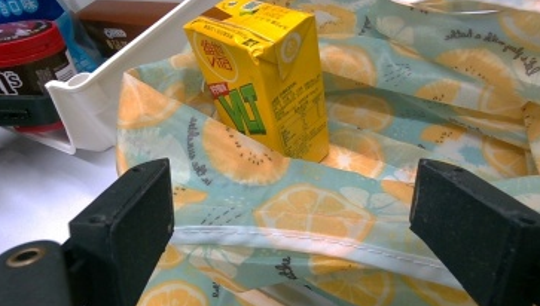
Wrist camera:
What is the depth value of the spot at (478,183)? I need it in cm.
7.7

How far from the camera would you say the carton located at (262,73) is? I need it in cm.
15.2

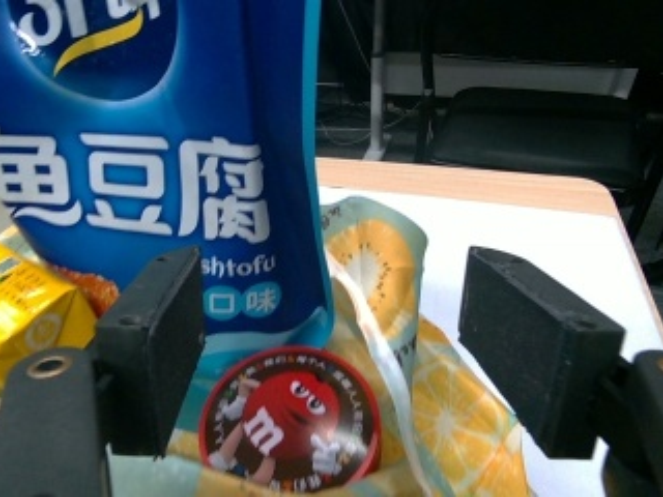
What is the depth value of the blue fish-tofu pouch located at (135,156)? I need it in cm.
15.4

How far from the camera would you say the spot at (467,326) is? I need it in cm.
10.4

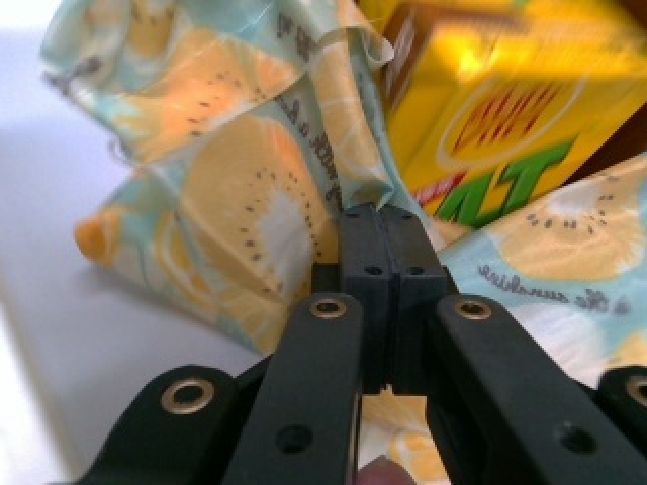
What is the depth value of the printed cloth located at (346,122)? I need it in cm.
9.1

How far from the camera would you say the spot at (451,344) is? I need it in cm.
6.8

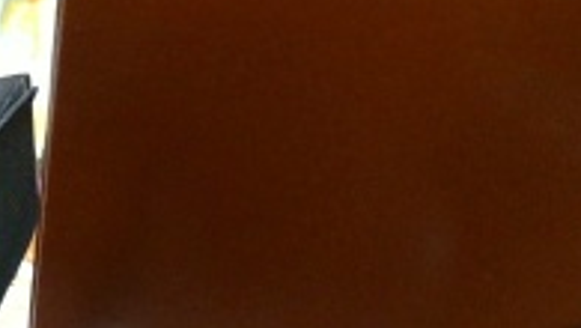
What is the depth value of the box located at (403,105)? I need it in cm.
5.9

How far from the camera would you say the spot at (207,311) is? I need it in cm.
6.9

